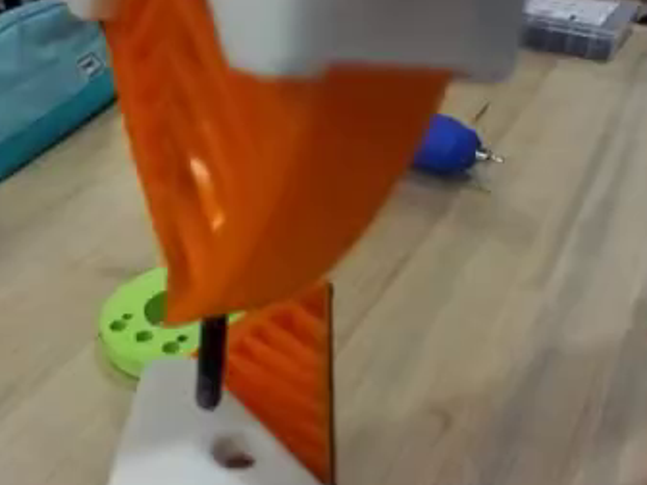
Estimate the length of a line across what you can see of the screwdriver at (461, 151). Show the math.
Actual span ≈ 3.8 cm
Opposite edges: (450, 176), (471, 130)
Span in pixels = sqrt((471 - 450)^2 + (176 - 130)^2) = 51 px
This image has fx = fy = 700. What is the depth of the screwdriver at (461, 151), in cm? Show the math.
Depth = focal length * actual span / span in pixels = 700 * 3.8 / 51 = 52.2 cm
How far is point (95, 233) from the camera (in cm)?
51.3
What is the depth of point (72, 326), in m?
0.434
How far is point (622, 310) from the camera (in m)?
0.445
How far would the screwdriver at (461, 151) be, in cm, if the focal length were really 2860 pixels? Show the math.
Depth = focal length * actual span / span in pixels = 2860 * 3.8 / 51 = 213.1 cm
